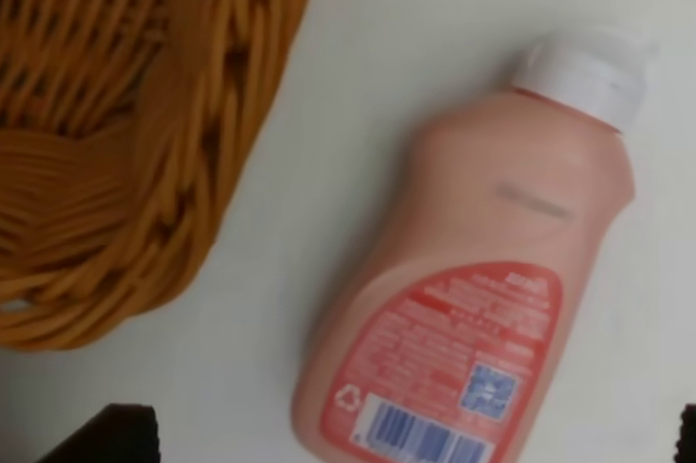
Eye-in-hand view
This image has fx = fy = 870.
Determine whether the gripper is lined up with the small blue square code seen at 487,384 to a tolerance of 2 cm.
no
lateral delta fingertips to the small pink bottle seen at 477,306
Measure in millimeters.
It comes to 15 mm right.
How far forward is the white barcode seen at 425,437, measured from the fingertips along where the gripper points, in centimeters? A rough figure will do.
The white barcode seen at 425,437: 5 cm.
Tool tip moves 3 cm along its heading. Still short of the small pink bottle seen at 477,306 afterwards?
yes
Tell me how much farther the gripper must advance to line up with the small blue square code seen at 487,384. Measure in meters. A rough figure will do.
Roughly 0.05 m ahead of the tips.
